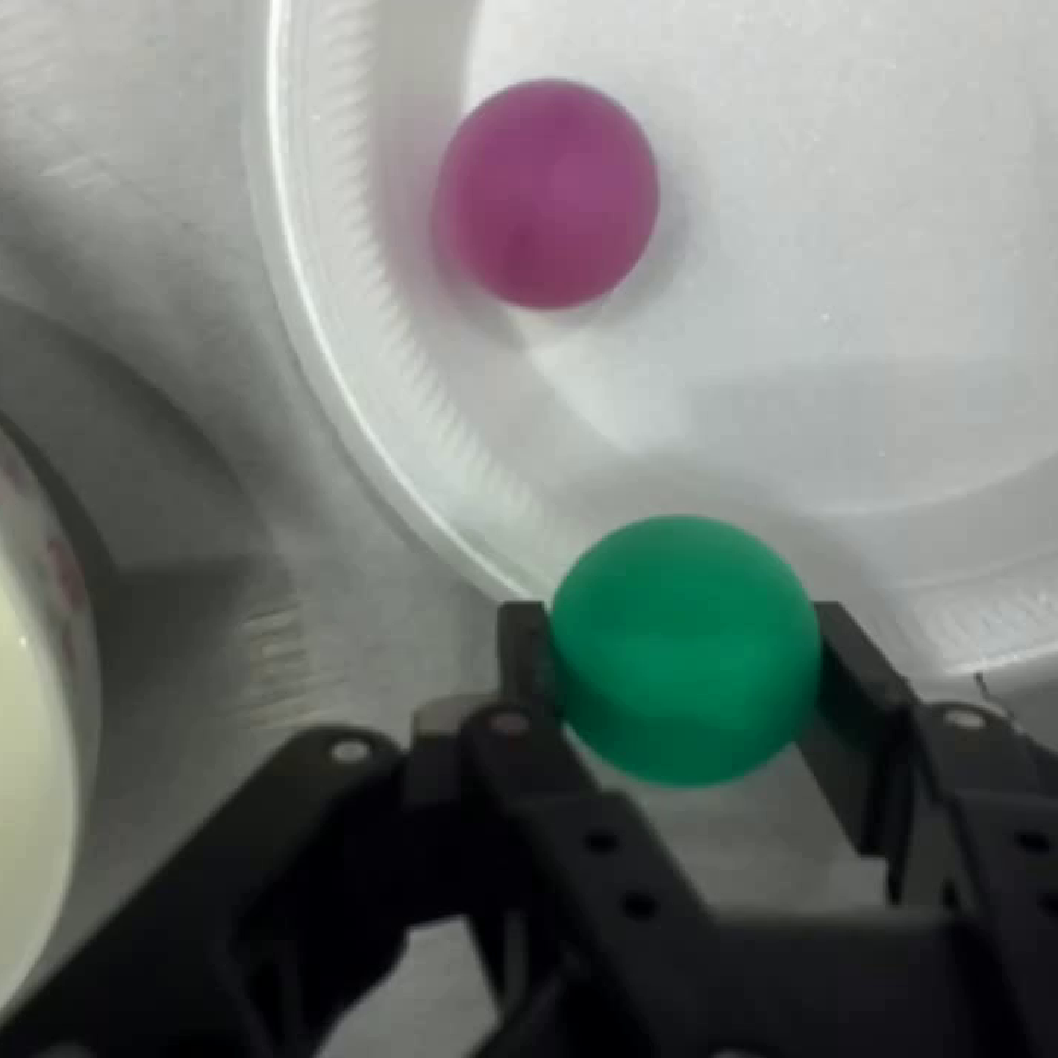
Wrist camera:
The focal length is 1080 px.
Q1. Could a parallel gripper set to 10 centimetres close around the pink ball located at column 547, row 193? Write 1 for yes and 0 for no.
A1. 1

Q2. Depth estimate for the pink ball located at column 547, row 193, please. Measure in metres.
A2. 0.188 metres, roughly.

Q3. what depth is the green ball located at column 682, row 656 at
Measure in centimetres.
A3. I'd say 14.7 centimetres.

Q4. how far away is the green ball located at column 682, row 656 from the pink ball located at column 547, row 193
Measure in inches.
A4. About 3.5 inches, straight-line.

